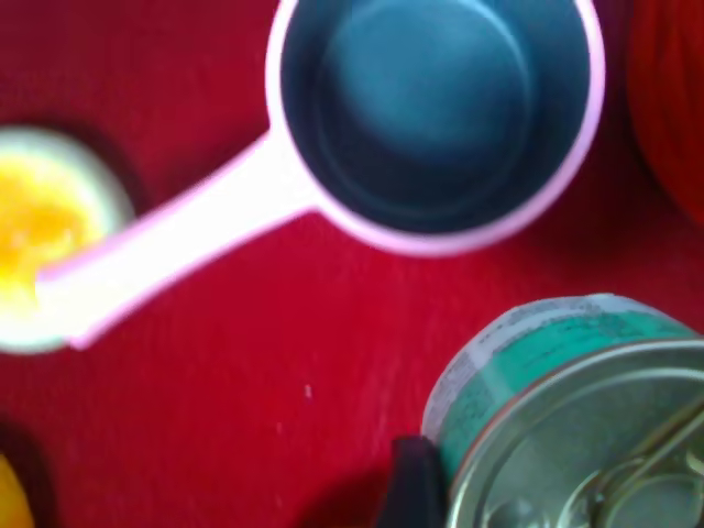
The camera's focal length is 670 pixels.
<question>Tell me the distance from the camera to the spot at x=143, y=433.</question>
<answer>About 23.4 cm.</answer>
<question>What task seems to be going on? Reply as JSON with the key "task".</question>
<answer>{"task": "possibly picking up or moving objects on a red surface"}</answer>
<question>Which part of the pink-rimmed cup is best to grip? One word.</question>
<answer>Handle</answer>
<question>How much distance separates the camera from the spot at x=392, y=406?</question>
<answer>It's roughly 22.9 cm from the lens.</answer>
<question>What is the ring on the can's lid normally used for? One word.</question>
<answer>Opening</answer>
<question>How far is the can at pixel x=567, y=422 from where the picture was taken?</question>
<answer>Around 9.1 cm.</answer>
